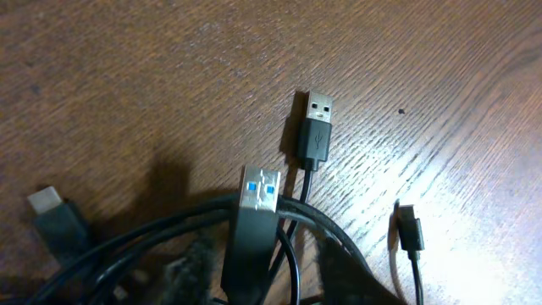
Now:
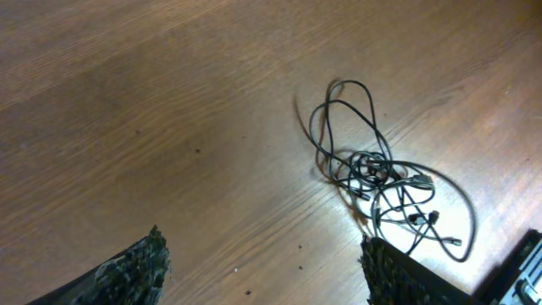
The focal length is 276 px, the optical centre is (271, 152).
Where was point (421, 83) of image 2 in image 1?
[482, 14]
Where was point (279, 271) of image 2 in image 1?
out of view
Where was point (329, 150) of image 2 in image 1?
hidden
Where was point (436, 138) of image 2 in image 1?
[520, 144]
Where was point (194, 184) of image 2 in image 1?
out of view
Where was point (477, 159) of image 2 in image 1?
out of view
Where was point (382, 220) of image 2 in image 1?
out of view
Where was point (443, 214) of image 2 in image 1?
out of view
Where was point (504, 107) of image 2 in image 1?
out of view
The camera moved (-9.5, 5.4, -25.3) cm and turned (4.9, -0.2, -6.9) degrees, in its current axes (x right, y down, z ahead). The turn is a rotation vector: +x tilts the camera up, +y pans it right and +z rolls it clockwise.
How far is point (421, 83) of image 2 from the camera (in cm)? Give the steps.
Match in image 1: (482, 14)
Lens distortion: small
Without the rotation = (482, 14) rotated by (-4.9, 0.2, 6.9) degrees = (490, 67)
Disparity in x = 490 - 421 = 69 px
Pixels from centre = 490 - 271 = 219 px
Depth = (focal length * move right - pixels from centre * move ahead) / disparity = (276 * (-9.5) - 219 * (-25.3)) / 69 = (-2622 - (-5540.7)) / 69 = 2918.7 / 69 = 42.3 cm
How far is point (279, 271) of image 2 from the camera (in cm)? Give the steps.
Match in image 1: out of view, so can't triangulate
Depth: about 33.9 cm
